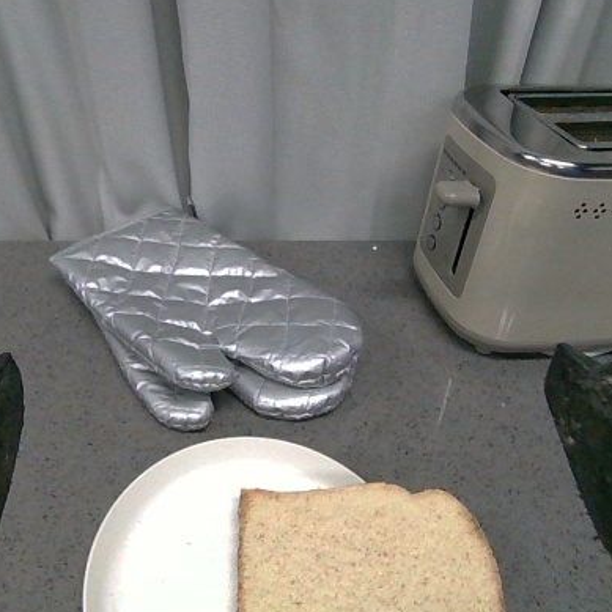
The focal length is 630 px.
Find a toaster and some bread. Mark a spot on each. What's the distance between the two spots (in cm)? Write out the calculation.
Toaster: at (570, 228), depth ≈ 44.5 cm
Bread: at (378, 551), depth ≈ 35.0 cm
Gap across the image ≈ 24.5 cm
Depth gap = 44.5 - 35.0 = 9.5 cm
Distance = √(gap across the image² + depth gap²) = √(24.5² + 9.5²) = 26.3 cm
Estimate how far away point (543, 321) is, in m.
0.495
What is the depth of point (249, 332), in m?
0.490
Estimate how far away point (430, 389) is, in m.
0.495
